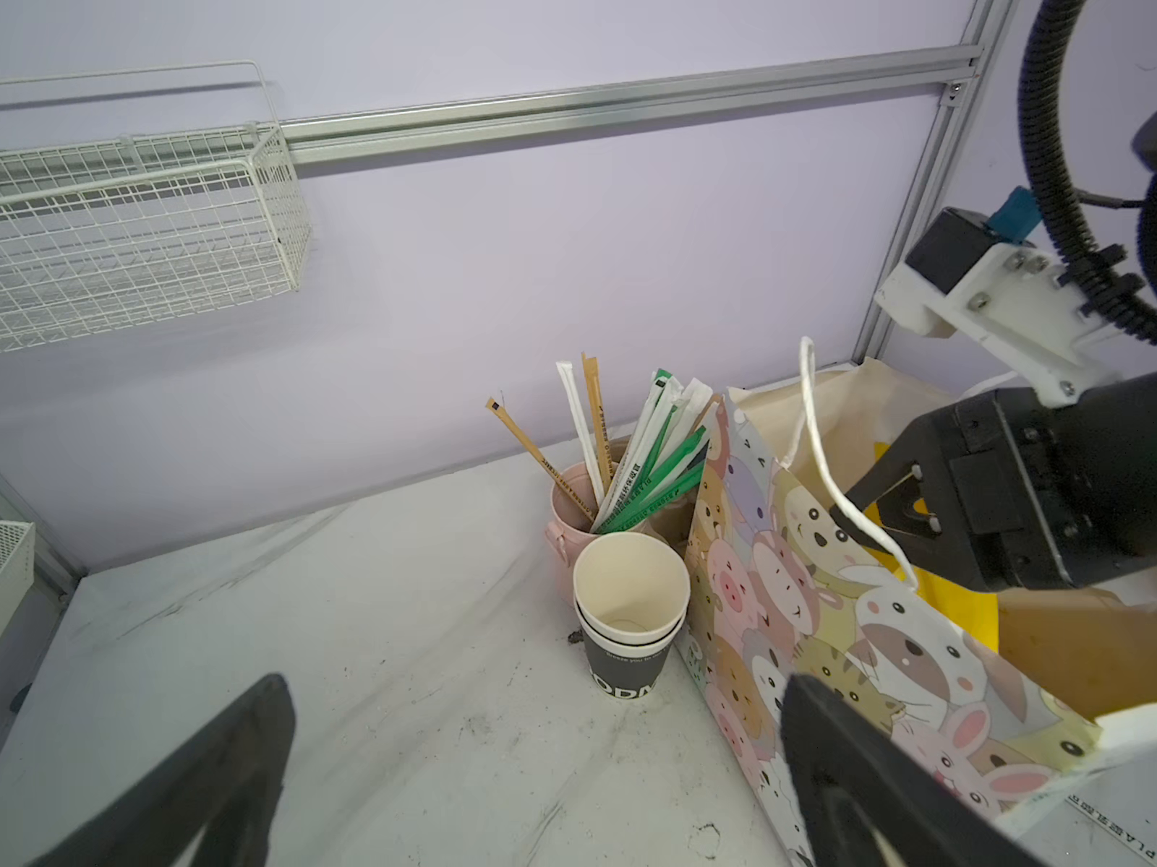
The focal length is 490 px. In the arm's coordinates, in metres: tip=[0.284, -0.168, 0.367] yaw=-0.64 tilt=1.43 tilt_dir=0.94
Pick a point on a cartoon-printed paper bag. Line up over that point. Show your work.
Cartoon-printed paper bag: at (1102, 675)
Where the gripper would land: below the image
Offset right in the image ≈ 0.288 m
Offset up in the image ≈ 0.087 m
Image right, in the arm's axes = (cos(yaw), sin(yaw)) = (cos(-0.64), sin(-0.64)) = (0.802, -0.597)
Image up, in the arm's axes = (-sin(yaw), cos(yaw)) = (0.597, 0.802)
Move = offset right × image right + offset up × image up = 0.288 × (0.802, -0.597) + 0.087 × (0.597, 0.802) = (0.283, -0.102) m
New position = tip + move = (0.284, -0.168) + (0.283, -0.102) = (0.567, -0.270) m
Distance to move = √(0.283² + (-0.102)²) = 0.301 m
Lined up to begin with (within 0.02 m)? 0.301 ≥ 0.02, so no
